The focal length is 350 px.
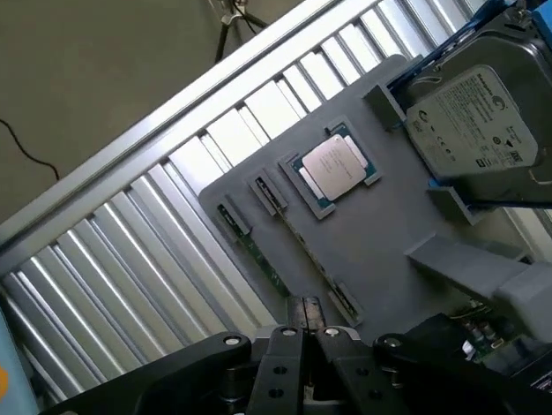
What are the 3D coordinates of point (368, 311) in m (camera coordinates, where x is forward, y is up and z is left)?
(0.296, -0.089, -0.079)

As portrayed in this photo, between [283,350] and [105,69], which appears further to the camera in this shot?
[105,69]

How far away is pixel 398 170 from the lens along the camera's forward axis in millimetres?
290

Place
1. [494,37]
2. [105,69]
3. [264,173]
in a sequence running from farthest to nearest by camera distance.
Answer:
[105,69]
[264,173]
[494,37]

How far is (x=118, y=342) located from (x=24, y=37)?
1.280 metres

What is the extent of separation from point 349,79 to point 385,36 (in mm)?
47

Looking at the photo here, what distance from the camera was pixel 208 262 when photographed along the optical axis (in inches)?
11.84

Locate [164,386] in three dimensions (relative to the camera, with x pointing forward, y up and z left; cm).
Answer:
(8.4, -4.4, 2.7)

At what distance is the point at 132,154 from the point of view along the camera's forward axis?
0.296 metres

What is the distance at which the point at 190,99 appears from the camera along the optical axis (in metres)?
0.290

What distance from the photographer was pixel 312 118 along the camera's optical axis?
28.8 centimetres

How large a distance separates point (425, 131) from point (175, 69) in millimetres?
1060

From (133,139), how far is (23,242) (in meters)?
0.132

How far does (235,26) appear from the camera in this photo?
87.3 cm

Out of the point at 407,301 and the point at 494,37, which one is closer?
the point at 494,37

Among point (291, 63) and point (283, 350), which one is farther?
point (291, 63)

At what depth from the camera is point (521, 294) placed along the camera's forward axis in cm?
15.8

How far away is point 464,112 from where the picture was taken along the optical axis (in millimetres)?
202

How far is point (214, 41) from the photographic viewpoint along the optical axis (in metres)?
1.127

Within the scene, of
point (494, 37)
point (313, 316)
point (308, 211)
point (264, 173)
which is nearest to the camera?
point (313, 316)

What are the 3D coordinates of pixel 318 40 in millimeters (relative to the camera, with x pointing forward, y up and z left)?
(291, 141, -36)

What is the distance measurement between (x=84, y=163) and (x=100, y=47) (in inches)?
41.62

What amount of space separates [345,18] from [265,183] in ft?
0.514
